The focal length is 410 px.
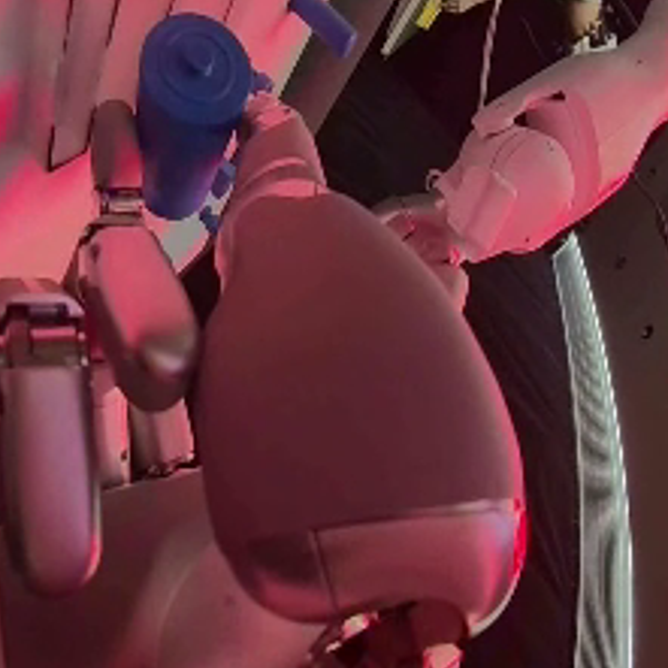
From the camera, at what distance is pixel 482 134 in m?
0.347

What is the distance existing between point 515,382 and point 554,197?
1.803 metres

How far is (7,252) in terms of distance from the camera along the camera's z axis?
0.121 metres

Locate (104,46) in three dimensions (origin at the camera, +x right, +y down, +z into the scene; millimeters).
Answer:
(-61, -64, 87)

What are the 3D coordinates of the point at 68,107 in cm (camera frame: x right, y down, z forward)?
(-7.4, -5.1, 9.0)

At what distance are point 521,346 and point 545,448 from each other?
442 millimetres

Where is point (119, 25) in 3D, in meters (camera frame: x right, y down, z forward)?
(-0.056, -0.068, 0.087)

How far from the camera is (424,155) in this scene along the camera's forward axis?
7.342 feet

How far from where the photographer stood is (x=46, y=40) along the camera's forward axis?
7.2 cm

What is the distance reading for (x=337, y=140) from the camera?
1747 millimetres

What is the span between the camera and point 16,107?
3.26 inches

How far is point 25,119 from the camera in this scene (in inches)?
3.50

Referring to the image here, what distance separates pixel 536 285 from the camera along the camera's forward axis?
2.684m

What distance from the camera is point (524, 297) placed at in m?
2.445
